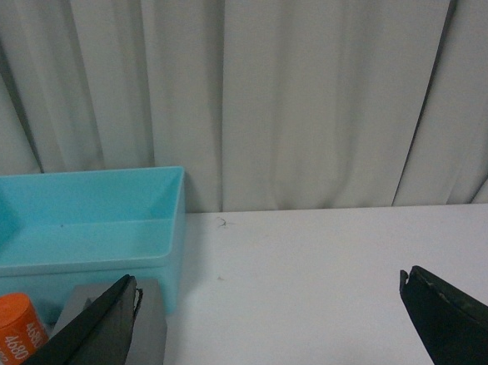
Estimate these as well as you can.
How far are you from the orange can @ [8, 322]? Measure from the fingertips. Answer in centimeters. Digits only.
31.6
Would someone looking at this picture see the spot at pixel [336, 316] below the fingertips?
yes
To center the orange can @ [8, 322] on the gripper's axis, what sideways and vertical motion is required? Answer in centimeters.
left: 21.8; down: 18.3
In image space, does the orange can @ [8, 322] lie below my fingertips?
yes
